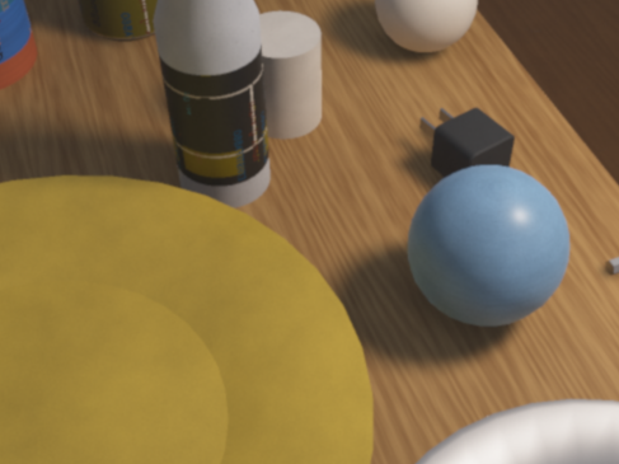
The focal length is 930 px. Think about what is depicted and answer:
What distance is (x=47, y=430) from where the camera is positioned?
14.13 inches

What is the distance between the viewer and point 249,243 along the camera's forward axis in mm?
413

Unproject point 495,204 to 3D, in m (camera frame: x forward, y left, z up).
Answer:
(0.353, -0.071, 0.011)

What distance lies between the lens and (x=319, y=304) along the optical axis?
38.7cm

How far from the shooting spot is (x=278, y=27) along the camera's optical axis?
0.464 metres

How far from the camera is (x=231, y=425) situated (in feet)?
1.175

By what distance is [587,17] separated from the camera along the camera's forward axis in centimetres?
169.0

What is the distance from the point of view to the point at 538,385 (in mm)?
373

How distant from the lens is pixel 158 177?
46.4cm

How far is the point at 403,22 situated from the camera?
0.501m
